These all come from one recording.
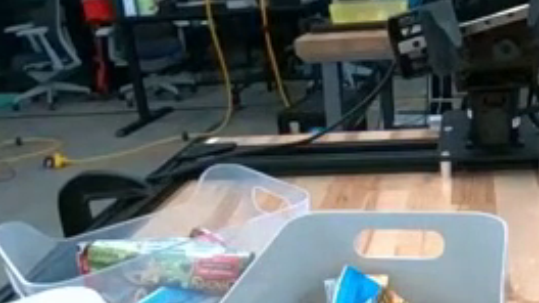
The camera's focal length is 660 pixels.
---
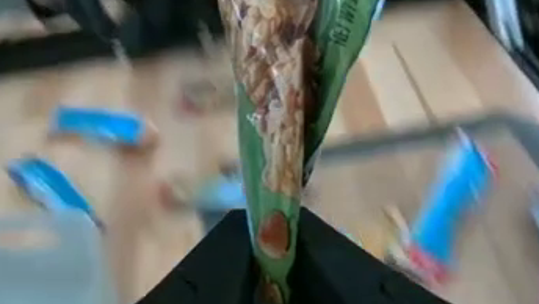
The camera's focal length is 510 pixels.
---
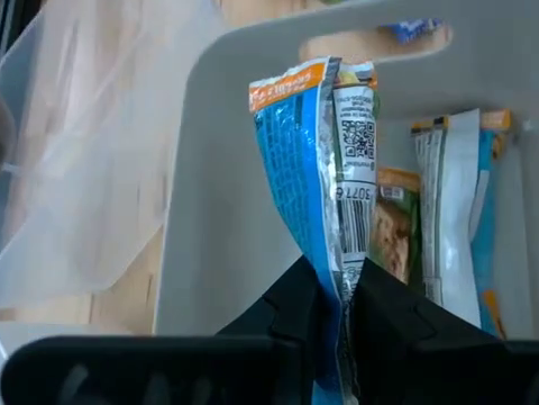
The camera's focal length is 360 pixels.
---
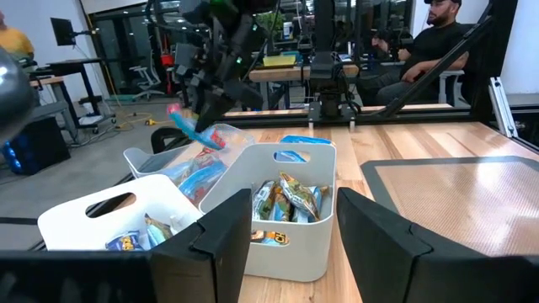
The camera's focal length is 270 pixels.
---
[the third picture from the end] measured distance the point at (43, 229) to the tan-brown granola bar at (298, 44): 314 millimetres
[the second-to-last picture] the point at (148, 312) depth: 228 millimetres
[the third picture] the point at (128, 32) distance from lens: 288 millimetres
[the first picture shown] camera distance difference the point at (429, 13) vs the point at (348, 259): 123 millimetres
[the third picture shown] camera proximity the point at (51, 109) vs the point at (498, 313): the point at (498, 313)
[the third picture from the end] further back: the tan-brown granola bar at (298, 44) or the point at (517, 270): the point at (517, 270)
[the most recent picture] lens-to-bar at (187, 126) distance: 455 millimetres
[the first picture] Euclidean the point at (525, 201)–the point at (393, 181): 155 millimetres
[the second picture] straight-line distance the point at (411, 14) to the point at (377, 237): 315 millimetres
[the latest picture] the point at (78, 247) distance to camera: 304 millimetres
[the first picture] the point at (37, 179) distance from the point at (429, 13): 3640 millimetres
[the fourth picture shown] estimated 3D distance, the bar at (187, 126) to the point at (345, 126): 422 millimetres
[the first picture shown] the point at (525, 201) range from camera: 606 millimetres
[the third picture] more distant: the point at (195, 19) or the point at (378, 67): the point at (195, 19)
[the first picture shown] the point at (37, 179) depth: 3893 millimetres
